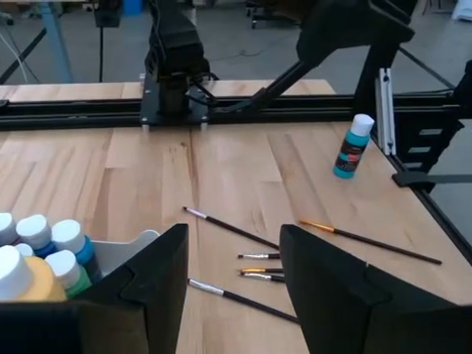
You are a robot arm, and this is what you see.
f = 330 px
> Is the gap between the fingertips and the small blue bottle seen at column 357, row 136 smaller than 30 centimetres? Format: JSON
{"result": false}
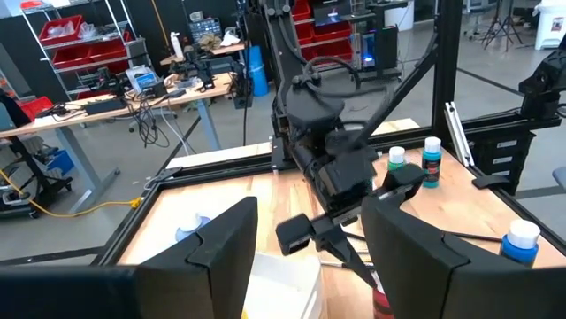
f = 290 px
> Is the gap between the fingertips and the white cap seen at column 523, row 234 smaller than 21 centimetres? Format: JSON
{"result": false}
